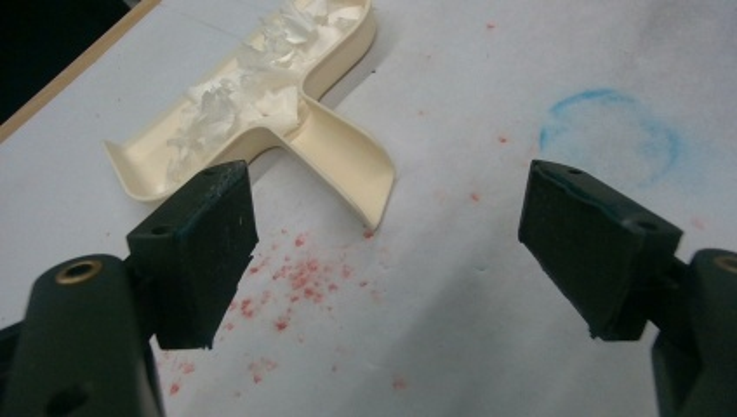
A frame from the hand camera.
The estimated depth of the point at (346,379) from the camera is 13.4 centimeters.
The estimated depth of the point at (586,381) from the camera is 11.1 centimeters.
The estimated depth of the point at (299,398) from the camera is 13.6 centimeters.
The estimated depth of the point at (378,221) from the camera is 16.0 centimeters.
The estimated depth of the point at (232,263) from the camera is 9.3 centimeters.
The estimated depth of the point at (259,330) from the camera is 15.4 centimeters.
